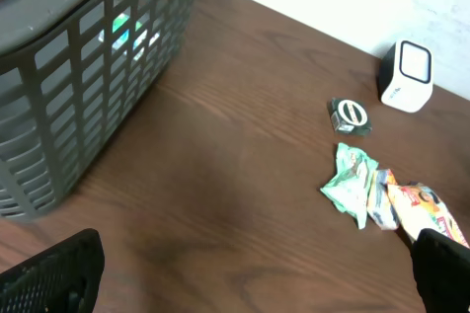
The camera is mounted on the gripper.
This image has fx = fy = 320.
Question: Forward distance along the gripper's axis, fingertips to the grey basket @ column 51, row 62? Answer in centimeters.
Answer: Approx. 11 centimeters

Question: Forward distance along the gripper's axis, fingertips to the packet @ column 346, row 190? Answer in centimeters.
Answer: Approx. 30 centimeters

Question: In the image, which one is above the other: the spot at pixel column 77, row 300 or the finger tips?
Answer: The finger tips

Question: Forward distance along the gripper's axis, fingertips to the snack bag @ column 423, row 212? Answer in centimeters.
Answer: Approx. 28 centimeters

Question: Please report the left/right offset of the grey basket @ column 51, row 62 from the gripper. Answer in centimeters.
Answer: 11 centimeters left

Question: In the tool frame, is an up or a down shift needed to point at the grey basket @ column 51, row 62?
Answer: Up

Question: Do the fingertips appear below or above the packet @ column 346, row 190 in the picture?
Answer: Below

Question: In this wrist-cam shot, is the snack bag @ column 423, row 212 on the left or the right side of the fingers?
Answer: Right

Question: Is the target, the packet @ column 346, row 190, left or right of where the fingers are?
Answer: Right

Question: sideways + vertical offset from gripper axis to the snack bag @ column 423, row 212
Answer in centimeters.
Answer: 23 centimeters right, then 22 centimeters down

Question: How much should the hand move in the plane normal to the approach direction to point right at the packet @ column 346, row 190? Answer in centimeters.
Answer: 13 centimeters right, then 19 centimeters down

